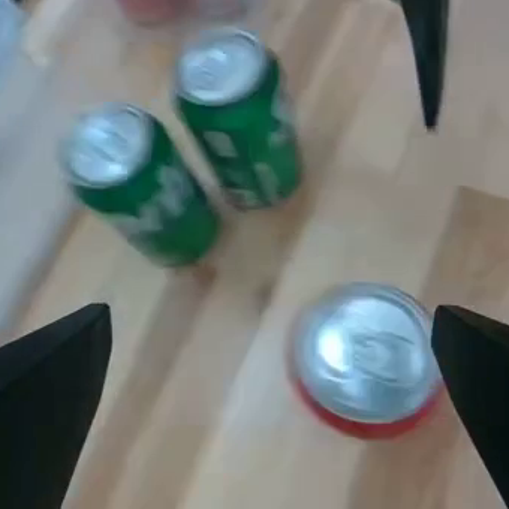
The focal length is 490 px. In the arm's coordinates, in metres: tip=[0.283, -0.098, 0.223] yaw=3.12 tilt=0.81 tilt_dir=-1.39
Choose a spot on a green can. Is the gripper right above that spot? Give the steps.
Green can: at (135, 184)
Going straight down, the gripper lands at: (317, 418)
Offset right in the picture ≈ -0.082 m
Offset up in the picture ≈ 0.110 m
Picture right, in the arm's axes = (cos(yaw), sin(yaw)) = (cos(3.12), sin(3.12)) = (-1.000, 0.022)
Picture up, in the arm's axes = (-sin(yaw), cos(yaw)) = (-0.022, -1.000)
Move = offset right × picture right + offset up × picture up = -0.082 × (-1.000, 0.022) + 0.110 × (-0.022, -1.000) = (0.080, -0.112) m
Target = tip + move = (0.283, -0.098) + (0.080, -0.112) = (0.363, -0.210) m
Distance to move = √(0.080² + (-0.112)²) = 0.138 m
Lined up (within 0.02 m)? 0.138 ≥ 0.02, so no
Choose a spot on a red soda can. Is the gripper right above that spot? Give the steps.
Red soda can: at (214, 5)
Going straight down, the gripper lands at: (317, 418)
Offset right in the picture ≈ -0.062 m
Offset up in the picture ≈ 0.348 m
Picture right, in the arm's axes = (cos(yaw), sin(yaw)) = (cos(3.12), sin(3.12)) = (-1.000, 0.022)
Picture up, in the arm's axes = (-sin(yaw), cos(yaw)) = (-0.022, -1.000)
Move = offset right × picture right + offset up × picture up = -0.062 × (-1.000, 0.022) + 0.348 × (-0.022, -1.000) = (0.054, -0.349) m
Target = tip + move = (0.283, -0.098) + (0.054, -0.349) = (0.337, -0.447) m
Distance to move = √(0.054² + (-0.349)²) = 0.353 m
Lined up (within 0.02 m)? 0.353 ≥ 0.02, so no
